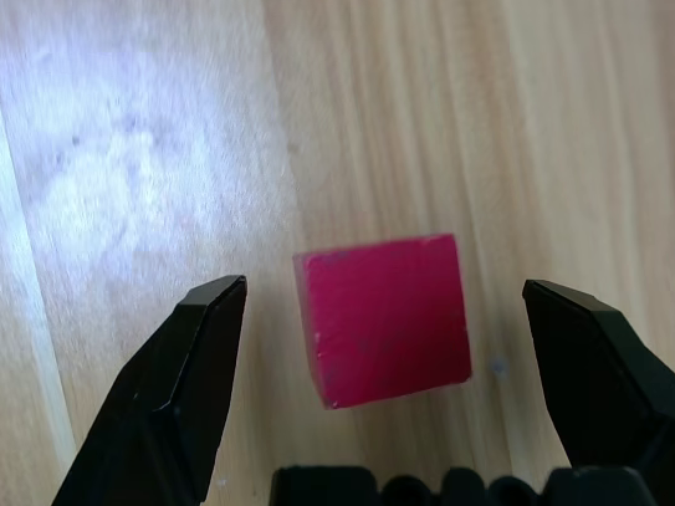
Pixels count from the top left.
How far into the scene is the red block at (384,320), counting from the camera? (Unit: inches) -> In this image, the depth of the red block at (384,320) is roughly 4.7in.
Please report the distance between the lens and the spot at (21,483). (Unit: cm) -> The range from the camera to the spot at (21,483) is 14.4cm.
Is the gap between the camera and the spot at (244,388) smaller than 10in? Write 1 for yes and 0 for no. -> 1
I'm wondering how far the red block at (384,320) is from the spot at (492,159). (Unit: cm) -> The distance of the spot at (492,159) from the red block at (384,320) is about 8.4cm.
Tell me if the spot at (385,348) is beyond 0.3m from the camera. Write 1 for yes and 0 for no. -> 0
